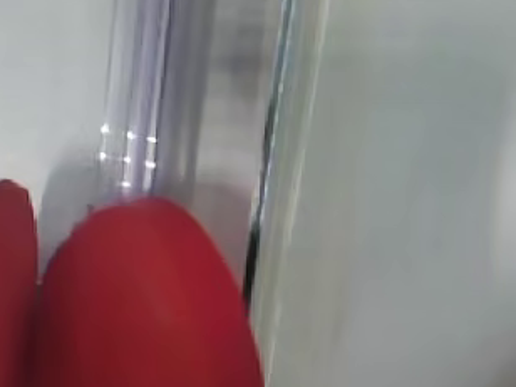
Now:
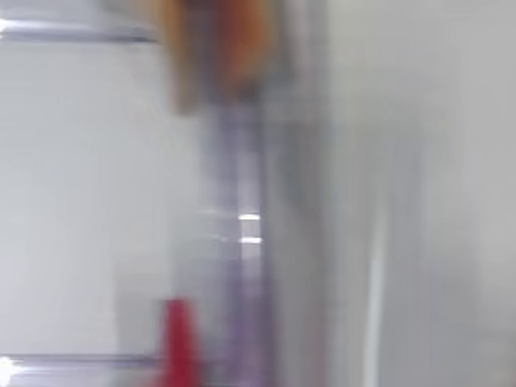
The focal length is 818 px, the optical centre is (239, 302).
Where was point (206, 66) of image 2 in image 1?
out of view
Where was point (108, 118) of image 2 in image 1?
out of view
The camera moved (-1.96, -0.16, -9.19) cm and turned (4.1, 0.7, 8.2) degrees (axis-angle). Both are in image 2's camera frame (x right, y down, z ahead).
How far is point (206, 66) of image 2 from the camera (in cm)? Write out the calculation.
In image 1: out of view, so can't triangulate
Estimated depth ≈ 27.4 cm
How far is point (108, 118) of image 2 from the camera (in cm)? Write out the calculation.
In image 1: out of view, so can't triangulate
Estimated depth ≈ 27.6 cm
